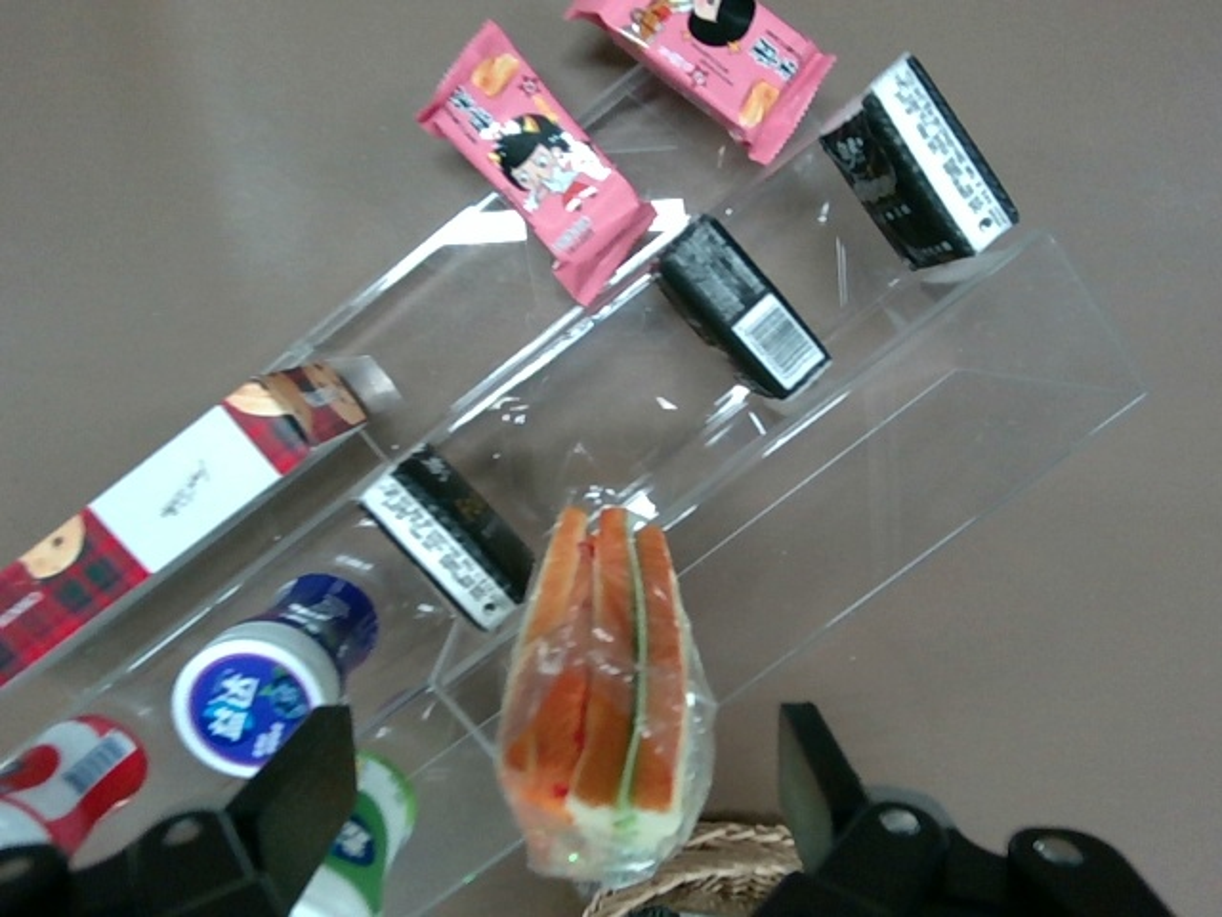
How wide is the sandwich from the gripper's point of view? Around 6.1 cm
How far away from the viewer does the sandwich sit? Around 19.4 cm
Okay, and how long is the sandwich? Around 12.0 cm
